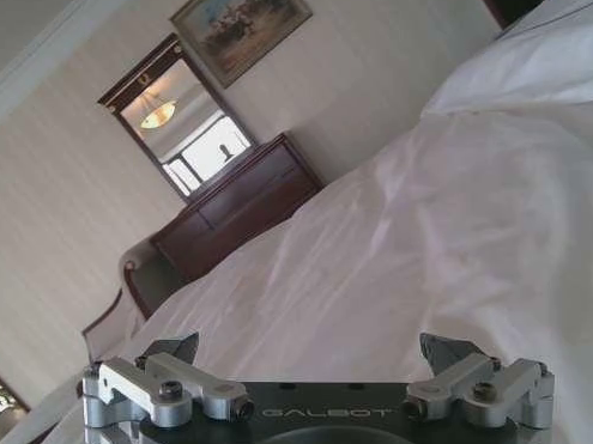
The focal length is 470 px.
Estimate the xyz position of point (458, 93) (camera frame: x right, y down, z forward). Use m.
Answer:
(0.404, -0.320, 1.187)

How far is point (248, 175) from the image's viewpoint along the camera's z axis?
9.938 ft

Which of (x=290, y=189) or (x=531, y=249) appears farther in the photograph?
(x=290, y=189)

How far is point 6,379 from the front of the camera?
393.5 cm

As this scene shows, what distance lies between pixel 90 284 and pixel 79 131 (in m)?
1.212

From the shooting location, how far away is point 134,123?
11.262ft

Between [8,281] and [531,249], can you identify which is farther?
[8,281]

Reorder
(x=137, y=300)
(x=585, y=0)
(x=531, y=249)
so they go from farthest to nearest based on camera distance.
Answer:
(x=137, y=300) > (x=585, y=0) > (x=531, y=249)

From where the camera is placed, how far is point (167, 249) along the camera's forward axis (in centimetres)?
314.9

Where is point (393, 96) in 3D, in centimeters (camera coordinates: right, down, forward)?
(68.4, -88.5, 334.5)

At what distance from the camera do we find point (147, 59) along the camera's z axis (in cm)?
330.1

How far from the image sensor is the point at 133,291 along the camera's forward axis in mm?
2943

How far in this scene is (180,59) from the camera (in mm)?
3326

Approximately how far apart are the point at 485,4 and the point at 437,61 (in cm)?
44.9

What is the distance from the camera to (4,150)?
11.627 ft

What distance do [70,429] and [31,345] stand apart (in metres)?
3.533

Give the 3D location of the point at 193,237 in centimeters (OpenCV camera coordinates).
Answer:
(-68.7, 10.7, 312.3)

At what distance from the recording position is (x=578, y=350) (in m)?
0.256

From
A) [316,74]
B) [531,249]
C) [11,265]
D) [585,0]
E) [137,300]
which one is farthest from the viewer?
[11,265]

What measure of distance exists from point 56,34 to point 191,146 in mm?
1225

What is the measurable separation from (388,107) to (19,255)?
3099 mm

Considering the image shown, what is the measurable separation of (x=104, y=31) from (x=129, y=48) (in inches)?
8.27

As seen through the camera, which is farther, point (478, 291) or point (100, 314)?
point (100, 314)
